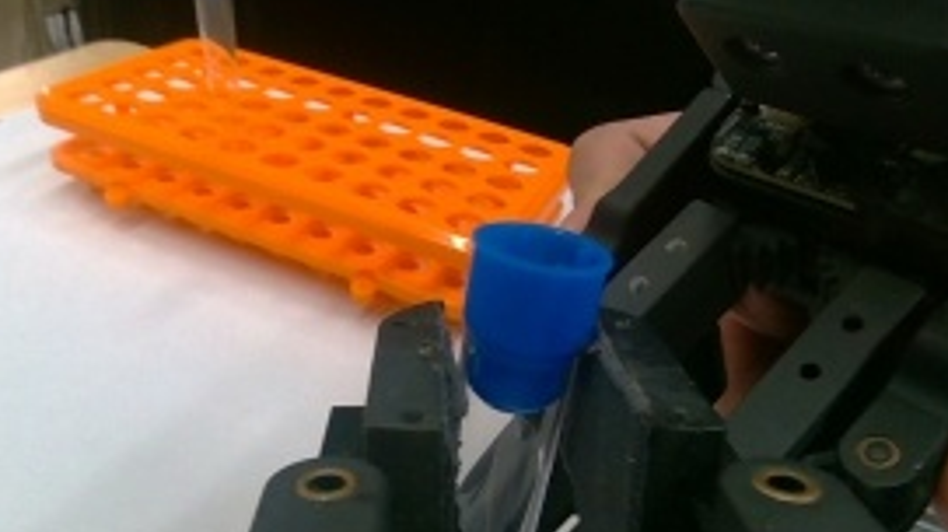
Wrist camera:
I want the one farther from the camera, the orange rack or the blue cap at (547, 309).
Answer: the orange rack
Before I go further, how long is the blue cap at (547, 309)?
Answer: 2.4 cm
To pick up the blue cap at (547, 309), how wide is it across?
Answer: 1.6 cm
